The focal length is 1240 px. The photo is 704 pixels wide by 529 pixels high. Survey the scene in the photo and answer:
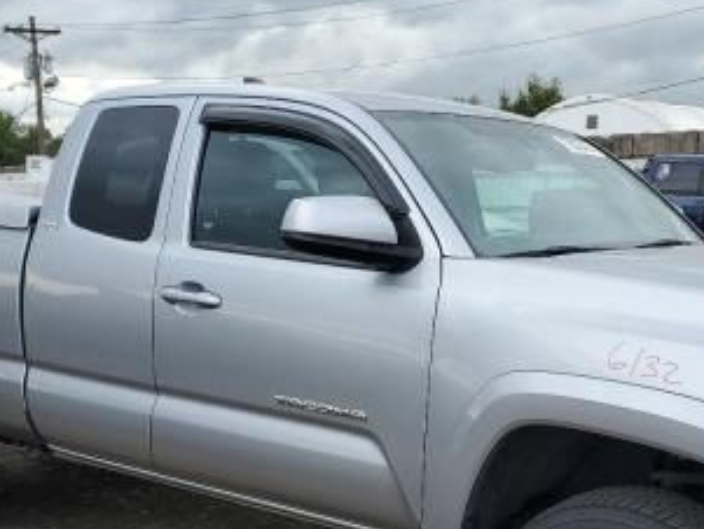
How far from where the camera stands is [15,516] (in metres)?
5.67

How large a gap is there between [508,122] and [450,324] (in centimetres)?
132

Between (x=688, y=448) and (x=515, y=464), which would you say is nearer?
(x=688, y=448)

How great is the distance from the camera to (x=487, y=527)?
132 inches

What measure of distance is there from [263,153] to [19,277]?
112cm

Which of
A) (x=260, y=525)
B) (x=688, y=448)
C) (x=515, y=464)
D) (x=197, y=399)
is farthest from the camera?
(x=260, y=525)

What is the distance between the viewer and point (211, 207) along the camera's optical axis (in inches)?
163

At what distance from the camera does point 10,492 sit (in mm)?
6060

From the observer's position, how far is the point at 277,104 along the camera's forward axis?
408 centimetres

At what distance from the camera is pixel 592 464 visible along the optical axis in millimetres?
3369

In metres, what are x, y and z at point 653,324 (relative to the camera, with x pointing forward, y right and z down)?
(2.96, 0.73, 0.14)

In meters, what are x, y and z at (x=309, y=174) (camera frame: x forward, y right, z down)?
(3.96, -0.13, -0.28)

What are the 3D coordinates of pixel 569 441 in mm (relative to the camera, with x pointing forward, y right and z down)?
(3254, 579, 469)

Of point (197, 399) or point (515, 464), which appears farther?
point (197, 399)

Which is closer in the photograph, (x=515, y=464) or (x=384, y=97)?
(x=515, y=464)

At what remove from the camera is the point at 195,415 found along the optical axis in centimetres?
400

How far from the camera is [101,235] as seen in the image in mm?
4371

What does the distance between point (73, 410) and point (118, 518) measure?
4.46 feet

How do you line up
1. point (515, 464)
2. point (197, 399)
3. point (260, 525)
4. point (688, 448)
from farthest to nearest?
point (260, 525)
point (197, 399)
point (515, 464)
point (688, 448)

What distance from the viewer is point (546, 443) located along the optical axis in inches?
129

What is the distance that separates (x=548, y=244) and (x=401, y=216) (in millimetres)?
472

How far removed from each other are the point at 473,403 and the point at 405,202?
673 millimetres

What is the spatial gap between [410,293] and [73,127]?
1.84 m
